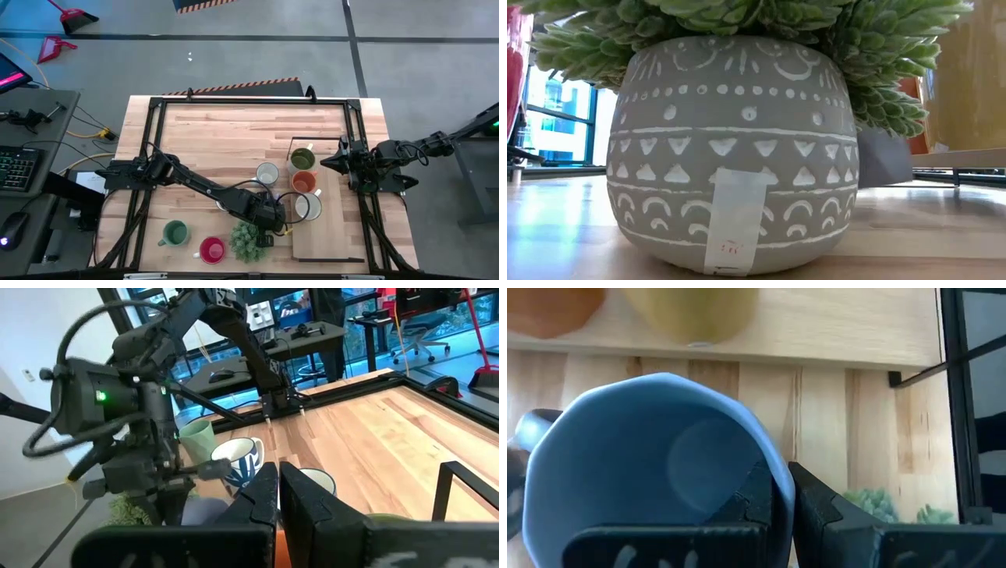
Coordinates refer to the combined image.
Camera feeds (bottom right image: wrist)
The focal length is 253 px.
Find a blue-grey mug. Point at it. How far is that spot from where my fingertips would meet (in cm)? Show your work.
Where the fingertips would meet: pixel (781, 474), depth: about 11.0 cm
Blue-grey mug: pixel (656, 467), depth: about 13.0 cm
Ahead = object depth - fingertip depth = 13.0 - 11.0 = 2.0 cm
Right of the fingertips: about -6.3 cm
Down from the fingertips: about 0.0 cm
Distance = sqrt(ahead^2 + right^2 + down^2) = sqrt(2.0^2 + (-6.3)^2 + 0.0^2) = 6.6 cm
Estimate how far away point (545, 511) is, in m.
0.081
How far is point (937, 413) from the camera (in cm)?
21.1
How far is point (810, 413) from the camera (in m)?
0.200
